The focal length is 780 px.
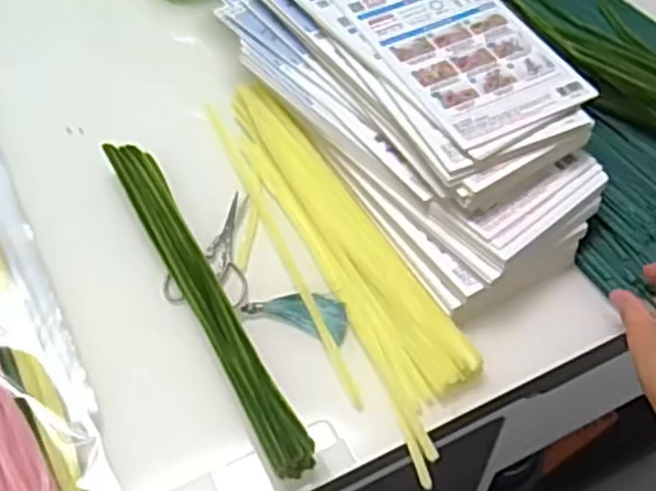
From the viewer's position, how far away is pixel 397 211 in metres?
0.555

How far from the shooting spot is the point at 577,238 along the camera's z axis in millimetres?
553

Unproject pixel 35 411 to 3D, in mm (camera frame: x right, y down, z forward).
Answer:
(-178, 101, 476)

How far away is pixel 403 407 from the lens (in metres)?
0.492

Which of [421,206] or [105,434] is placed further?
[421,206]

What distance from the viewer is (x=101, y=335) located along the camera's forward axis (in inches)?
21.04

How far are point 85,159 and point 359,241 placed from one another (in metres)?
0.267

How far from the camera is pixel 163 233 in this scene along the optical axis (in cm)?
55.1

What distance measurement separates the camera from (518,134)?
0.512m

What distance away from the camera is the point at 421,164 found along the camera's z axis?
20.69 inches

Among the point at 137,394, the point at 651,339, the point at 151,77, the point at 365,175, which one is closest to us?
the point at 651,339

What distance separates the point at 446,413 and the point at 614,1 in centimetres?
48.9

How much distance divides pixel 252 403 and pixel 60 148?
326 millimetres

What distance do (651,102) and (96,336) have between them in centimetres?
45.4

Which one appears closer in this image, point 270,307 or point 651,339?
point 651,339

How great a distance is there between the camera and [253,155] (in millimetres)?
622

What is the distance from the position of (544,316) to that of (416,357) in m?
0.106

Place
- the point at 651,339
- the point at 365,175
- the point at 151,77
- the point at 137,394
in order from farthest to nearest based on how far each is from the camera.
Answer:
the point at 151,77, the point at 365,175, the point at 137,394, the point at 651,339

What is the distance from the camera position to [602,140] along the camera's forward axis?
24.24 inches

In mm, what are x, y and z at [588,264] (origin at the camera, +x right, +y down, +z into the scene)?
(187, 13, 559)

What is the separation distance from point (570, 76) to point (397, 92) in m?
0.121

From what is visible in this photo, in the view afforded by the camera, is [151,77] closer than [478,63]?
No

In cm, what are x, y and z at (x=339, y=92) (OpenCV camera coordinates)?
(0.9, -11.4, 58.0)
